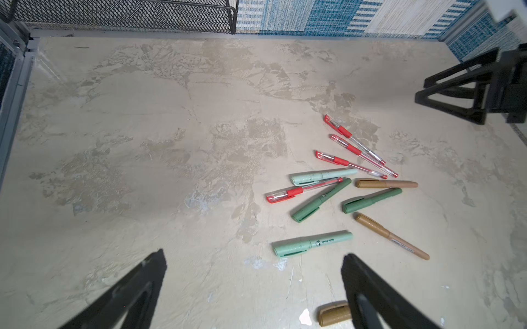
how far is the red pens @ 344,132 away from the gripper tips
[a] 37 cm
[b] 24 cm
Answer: a
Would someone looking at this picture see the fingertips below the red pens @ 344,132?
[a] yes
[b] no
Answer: a
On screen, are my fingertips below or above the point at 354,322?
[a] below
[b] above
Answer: b
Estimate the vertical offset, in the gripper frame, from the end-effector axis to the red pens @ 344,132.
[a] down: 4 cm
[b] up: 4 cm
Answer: a
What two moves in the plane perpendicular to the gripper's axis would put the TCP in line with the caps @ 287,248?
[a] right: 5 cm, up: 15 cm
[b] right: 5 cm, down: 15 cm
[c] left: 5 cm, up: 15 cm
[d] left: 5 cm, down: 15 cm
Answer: b
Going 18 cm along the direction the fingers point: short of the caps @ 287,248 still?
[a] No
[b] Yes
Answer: a
